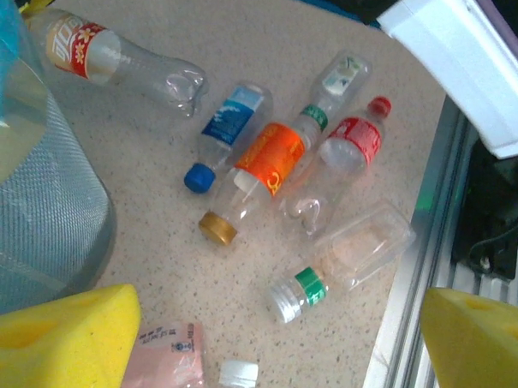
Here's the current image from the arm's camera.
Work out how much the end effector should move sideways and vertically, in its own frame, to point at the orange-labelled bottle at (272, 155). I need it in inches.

left by 0.3 inches, down by 2.8 inches

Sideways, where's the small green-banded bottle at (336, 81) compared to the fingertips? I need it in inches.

right by 2.9 inches

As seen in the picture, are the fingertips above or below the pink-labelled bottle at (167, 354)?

above

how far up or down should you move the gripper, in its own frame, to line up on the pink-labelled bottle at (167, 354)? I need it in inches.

down by 6.6 inches

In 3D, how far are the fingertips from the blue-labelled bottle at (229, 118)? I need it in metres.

0.326 metres

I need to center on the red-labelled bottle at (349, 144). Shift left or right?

right

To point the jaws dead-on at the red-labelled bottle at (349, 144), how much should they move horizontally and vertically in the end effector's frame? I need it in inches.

right by 3.2 inches, down by 2.6 inches

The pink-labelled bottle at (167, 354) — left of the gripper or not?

yes

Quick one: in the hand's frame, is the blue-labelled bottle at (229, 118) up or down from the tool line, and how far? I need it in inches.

down by 1.6 inches

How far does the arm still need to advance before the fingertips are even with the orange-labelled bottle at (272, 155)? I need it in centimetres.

27.7 centimetres

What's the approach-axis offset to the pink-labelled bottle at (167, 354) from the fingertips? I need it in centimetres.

10.2 centimetres

